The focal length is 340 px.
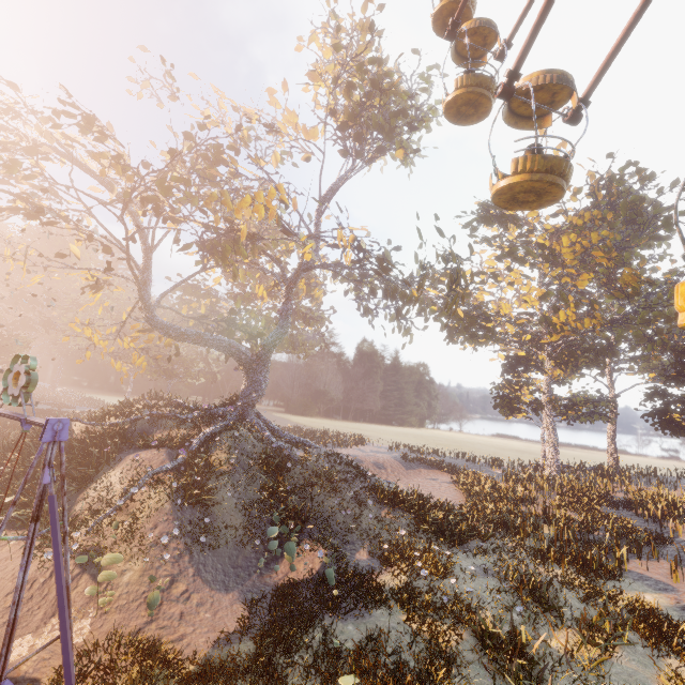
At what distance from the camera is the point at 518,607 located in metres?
11.6

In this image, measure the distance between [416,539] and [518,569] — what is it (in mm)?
4247

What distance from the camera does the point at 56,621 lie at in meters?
10.4

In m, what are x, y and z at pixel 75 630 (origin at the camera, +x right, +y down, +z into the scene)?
(-7.96, 8.60, 10.21)

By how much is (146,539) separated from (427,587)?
10810 millimetres

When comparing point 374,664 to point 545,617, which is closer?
point 374,664

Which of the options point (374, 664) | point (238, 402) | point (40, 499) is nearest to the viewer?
point (40, 499)

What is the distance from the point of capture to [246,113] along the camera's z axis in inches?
952

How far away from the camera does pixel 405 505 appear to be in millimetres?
18672

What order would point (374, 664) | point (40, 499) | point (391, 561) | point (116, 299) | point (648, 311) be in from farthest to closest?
point (116, 299) → point (648, 311) → point (391, 561) → point (374, 664) → point (40, 499)

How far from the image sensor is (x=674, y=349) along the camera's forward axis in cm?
2839

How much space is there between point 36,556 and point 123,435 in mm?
7385

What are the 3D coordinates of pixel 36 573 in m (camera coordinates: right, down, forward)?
(-10.39, 7.84, 11.65)

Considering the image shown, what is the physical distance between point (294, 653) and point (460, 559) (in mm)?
8825

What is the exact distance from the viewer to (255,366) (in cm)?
2389

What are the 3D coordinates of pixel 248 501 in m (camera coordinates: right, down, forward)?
(-4.55, 7.73, 16.66)

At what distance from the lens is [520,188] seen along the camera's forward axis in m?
7.93

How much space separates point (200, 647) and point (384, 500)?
11129mm

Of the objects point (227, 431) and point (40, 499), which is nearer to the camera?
point (40, 499)

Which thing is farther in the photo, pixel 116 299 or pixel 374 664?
pixel 116 299

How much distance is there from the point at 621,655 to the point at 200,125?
28.9m

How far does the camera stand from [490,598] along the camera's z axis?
492 inches

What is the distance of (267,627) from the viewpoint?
11023 mm
